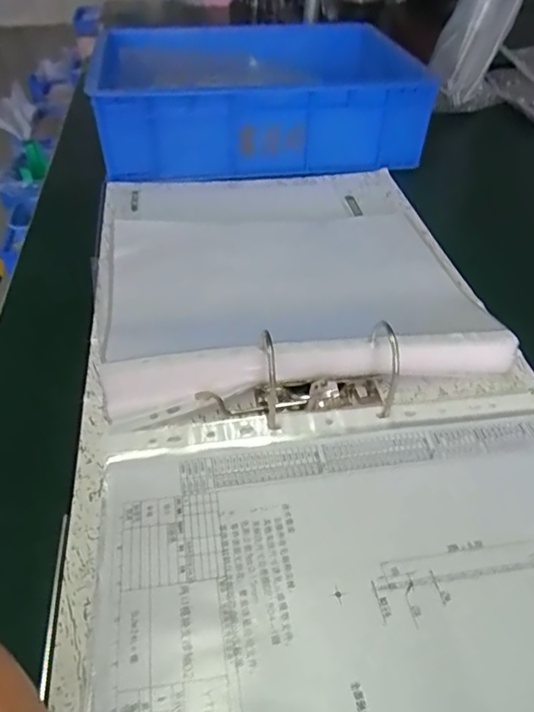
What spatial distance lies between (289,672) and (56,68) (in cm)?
265.3

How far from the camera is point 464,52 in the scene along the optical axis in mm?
781

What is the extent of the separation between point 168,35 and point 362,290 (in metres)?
0.461

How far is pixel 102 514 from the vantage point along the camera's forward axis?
1.090 ft

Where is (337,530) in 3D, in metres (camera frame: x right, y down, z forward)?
(0.042, 0.104, 0.325)

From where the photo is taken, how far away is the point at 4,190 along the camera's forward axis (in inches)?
71.65

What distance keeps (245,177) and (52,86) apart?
7.138 ft

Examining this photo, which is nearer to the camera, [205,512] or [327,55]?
[205,512]

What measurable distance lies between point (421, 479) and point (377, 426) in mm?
48

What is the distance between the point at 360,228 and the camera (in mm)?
561

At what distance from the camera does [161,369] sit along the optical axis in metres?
0.382

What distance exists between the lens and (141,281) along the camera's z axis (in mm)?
486

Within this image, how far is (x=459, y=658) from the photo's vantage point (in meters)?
0.271

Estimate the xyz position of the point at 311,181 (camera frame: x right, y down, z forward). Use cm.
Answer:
(5.4, -21.2, 67.8)

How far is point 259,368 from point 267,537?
4.60 inches

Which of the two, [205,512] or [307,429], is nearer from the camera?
[205,512]

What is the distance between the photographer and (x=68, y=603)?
0.957 feet

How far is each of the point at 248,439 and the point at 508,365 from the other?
8.20 inches

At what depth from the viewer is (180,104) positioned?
60.3cm

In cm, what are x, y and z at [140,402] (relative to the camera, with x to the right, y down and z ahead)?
(-8.8, 3.2, 38.2)

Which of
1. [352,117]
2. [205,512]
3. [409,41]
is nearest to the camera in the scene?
[205,512]

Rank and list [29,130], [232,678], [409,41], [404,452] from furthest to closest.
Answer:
[29,130] > [409,41] > [404,452] > [232,678]

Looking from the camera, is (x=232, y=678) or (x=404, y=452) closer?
(x=232, y=678)
